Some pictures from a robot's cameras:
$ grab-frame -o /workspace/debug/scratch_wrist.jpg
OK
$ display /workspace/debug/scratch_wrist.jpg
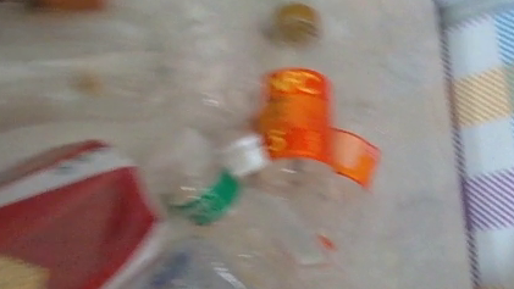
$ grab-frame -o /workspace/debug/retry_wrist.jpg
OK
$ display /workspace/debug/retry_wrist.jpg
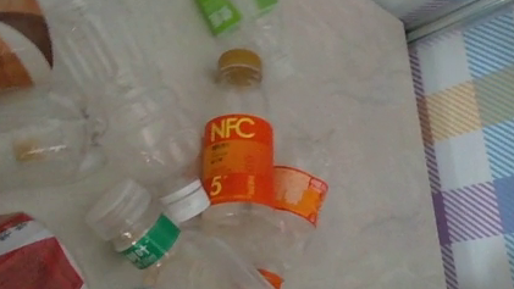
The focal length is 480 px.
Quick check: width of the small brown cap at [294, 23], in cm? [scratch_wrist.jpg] 3.8
